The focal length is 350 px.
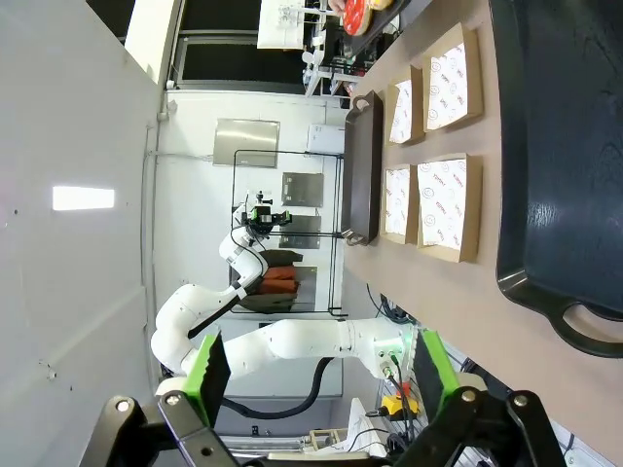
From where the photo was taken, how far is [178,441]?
0.270ft

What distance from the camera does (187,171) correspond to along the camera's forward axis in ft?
14.329

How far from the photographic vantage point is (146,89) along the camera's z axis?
12.152 feet

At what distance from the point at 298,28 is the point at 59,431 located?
13.792 feet

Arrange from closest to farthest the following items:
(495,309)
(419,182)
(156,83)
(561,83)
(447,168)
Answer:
1. (561,83)
2. (495,309)
3. (447,168)
4. (419,182)
5. (156,83)

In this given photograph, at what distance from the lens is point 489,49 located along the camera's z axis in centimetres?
38.5

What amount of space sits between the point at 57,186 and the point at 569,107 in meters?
2.977

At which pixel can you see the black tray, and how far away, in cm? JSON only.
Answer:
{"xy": [565, 146], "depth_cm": 27.3}

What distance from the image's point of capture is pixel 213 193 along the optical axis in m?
4.392

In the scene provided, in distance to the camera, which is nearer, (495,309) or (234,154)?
(495,309)

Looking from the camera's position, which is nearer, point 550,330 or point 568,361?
point 568,361

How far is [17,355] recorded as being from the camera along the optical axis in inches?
65.74

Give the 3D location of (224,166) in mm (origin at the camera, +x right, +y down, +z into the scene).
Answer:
(-1142, -956, 4396)

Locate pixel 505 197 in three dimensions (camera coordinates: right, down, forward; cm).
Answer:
(21.0, -4.7, 34.3)

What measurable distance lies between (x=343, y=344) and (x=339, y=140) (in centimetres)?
381.5

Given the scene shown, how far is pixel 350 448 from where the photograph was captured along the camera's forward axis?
3.462 ft

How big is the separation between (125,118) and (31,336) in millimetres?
2426

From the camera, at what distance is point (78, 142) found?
2.437m
